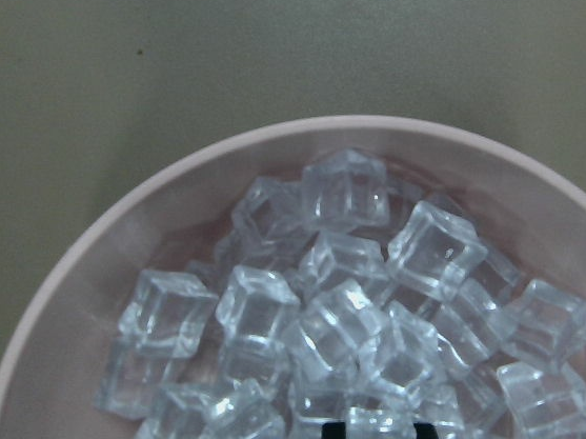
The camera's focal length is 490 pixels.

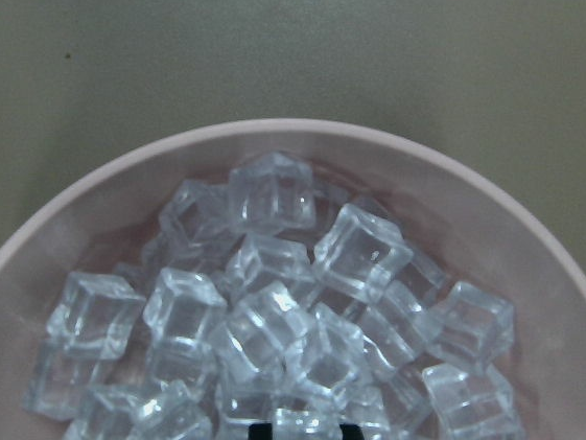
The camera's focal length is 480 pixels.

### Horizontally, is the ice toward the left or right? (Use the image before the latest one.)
Left.

